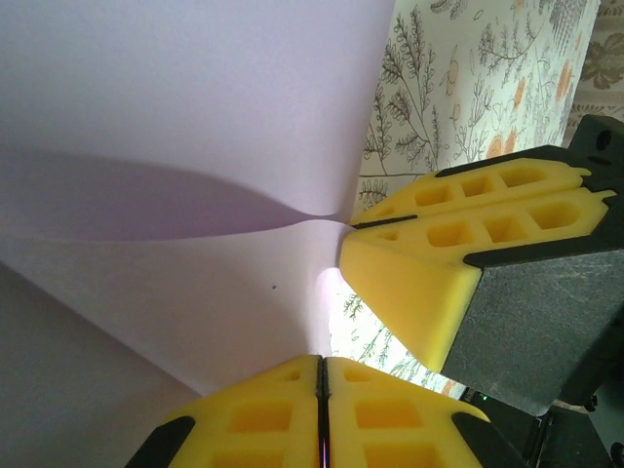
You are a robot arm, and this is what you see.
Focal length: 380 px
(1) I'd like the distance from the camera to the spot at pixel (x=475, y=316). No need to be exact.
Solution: Roughly 3 inches
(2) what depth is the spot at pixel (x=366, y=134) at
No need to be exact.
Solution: Roughly 5 inches
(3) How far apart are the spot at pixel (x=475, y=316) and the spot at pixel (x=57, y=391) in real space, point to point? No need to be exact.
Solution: Roughly 3 inches
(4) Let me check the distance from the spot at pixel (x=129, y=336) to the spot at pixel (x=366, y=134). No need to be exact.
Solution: Roughly 3 inches
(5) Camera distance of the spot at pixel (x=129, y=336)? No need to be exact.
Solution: Roughly 3 inches
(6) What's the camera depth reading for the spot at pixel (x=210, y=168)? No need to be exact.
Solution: Roughly 3 inches
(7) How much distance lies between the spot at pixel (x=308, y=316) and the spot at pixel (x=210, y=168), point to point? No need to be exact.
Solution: Roughly 2 inches
